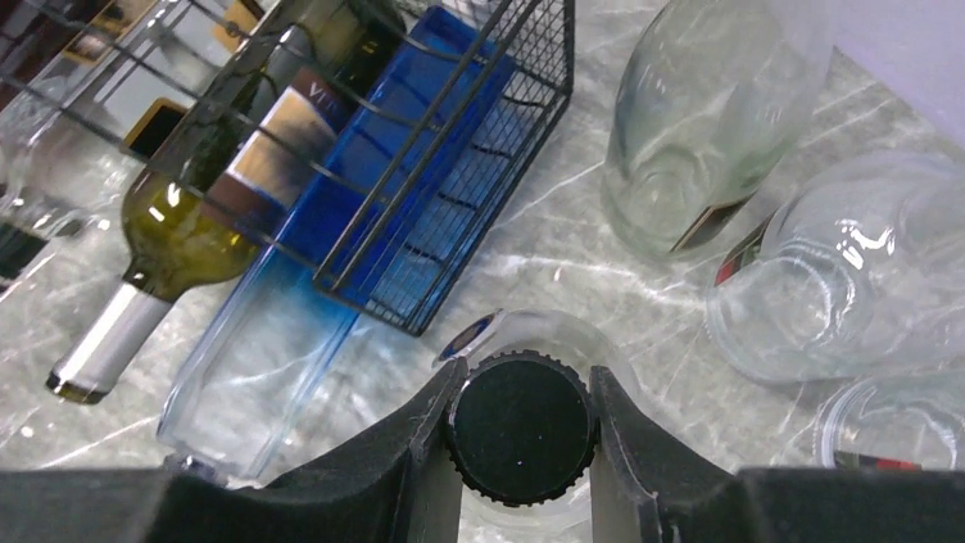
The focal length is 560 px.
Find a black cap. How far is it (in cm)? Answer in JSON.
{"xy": [520, 417], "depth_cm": 10.3}
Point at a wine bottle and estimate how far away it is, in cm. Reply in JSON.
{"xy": [187, 238], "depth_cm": 30.5}
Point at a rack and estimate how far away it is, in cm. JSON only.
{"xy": [490, 179], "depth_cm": 36.4}
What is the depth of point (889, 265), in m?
0.21
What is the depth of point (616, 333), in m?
0.36
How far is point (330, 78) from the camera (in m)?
0.32
